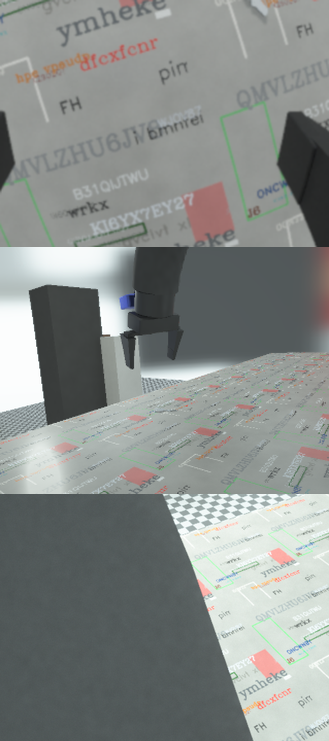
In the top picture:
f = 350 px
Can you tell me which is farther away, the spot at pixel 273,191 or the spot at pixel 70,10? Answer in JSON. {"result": "spot at pixel 273,191"}
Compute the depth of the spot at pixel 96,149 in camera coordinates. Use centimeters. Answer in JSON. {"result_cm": 23.4}
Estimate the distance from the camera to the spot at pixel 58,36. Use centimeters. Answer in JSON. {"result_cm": 22.0}
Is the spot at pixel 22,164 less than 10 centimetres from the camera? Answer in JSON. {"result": false}
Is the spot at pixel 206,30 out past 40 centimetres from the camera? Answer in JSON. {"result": false}
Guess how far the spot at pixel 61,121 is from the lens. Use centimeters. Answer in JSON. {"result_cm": 22.9}
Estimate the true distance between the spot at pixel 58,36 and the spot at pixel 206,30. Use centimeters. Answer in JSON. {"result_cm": 10.1}
